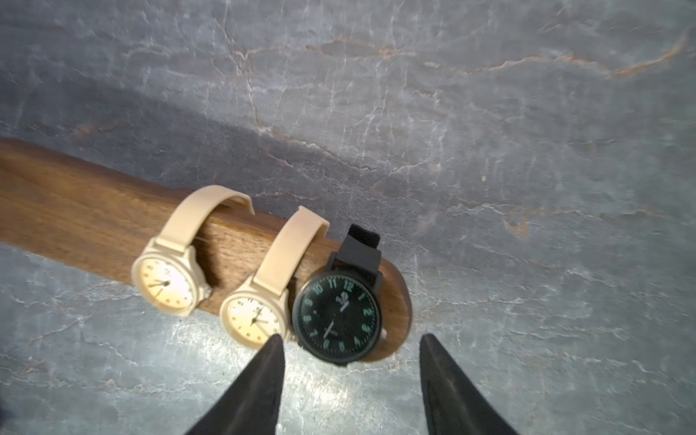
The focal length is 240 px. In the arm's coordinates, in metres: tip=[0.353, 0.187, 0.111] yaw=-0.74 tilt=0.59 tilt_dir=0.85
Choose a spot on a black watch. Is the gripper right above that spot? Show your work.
Black watch: pixel (337, 311)
Where the gripper would land: (351, 343)
Offset right in the image ~ -0.006 m
Offset up in the image ~ 0.012 m
Image right, in the arm's axes = (cos(yaw), sin(yaw)) = (cos(-0.74), sin(-0.74)) = (0.738, -0.674)
Image up, in the arm's axes = (-sin(yaw), cos(yaw)) = (0.674, 0.738)
Move = offset right * image right + offset up * image up = -0.006 * (0.738, -0.674) + 0.012 * (0.674, 0.738) = (0.004, 0.013) m
Target = tip + move = (0.353, 0.187) + (0.004, 0.013) = (0.357, 0.200) m
Distance to move = sqrt(0.004**2 + 0.013**2) = 0.014 m
Lined up (within 0.02 m)? 0.014 < 0.02, so yes
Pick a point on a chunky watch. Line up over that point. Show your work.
Chunky watch: pixel (168, 277)
Where the gripper would land: (351, 343)
Offset right in the image ~ -0.083 m
Offset up in the image ~ 0.024 m
Image right, in the arm's axes = (cos(yaw), sin(yaw)) = (cos(-0.74), sin(-0.74)) = (0.738, -0.674)
Image up, in the arm's axes = (-sin(yaw), cos(yaw)) = (0.674, 0.738)
Move = offset right * image right + offset up * image up = -0.083 * (0.738, -0.674) + 0.024 * (0.674, 0.738) = (-0.045, 0.074) m
Target = tip + move = (0.353, 0.187) + (-0.045, 0.074) = (0.308, 0.261) m
Distance to move = sqrt((-0.045)**2 + 0.074**2) = 0.087 m
Lined up to begin with (within 0.02 m)? 0.087 >= 0.02, so no
